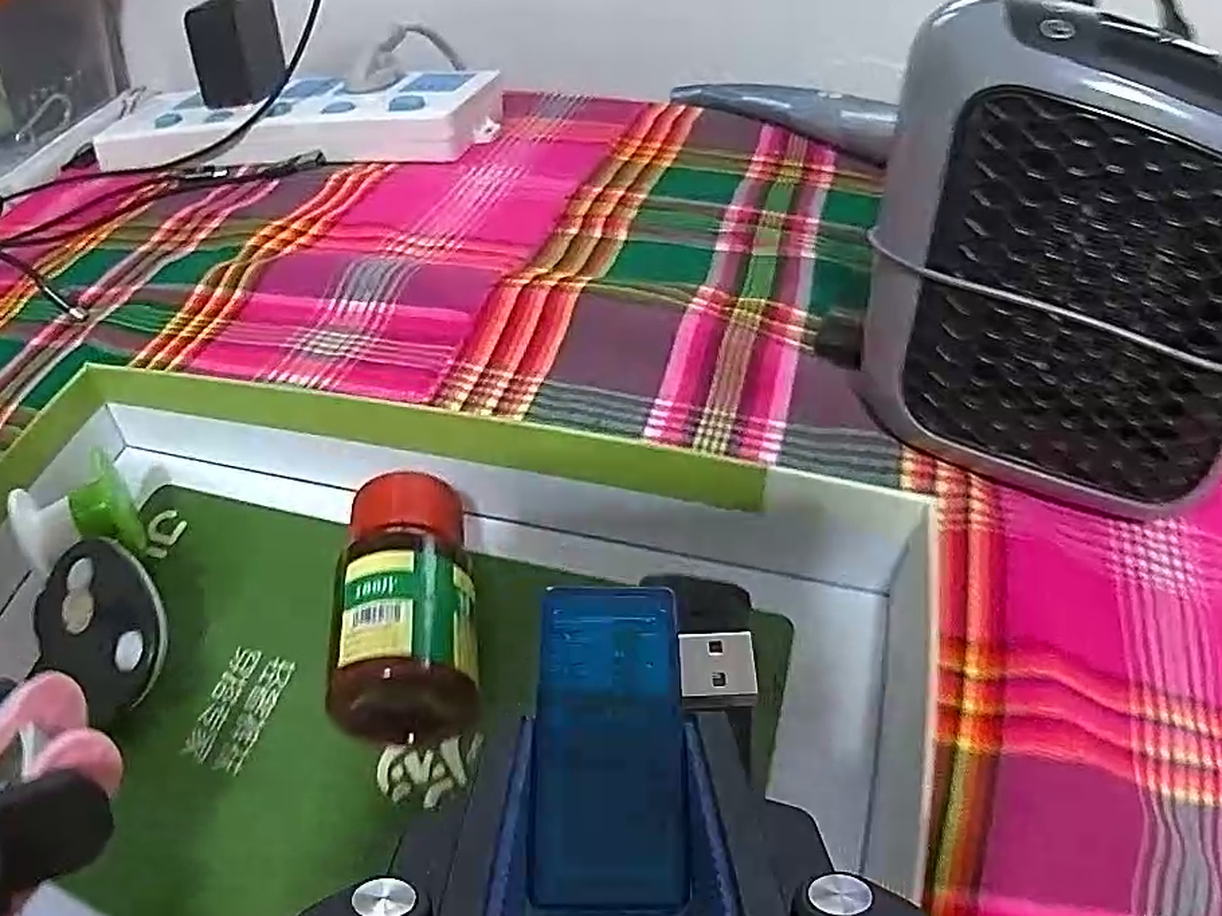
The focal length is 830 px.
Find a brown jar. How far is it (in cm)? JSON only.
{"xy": [406, 591], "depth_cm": 16.2}
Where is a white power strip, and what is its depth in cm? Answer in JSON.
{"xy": [429, 118], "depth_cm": 35.4}
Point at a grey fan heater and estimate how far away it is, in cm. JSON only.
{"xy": [1108, 215], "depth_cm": 15.0}
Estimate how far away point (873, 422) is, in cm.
23.1
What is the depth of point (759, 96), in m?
0.385
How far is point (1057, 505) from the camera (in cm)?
21.5
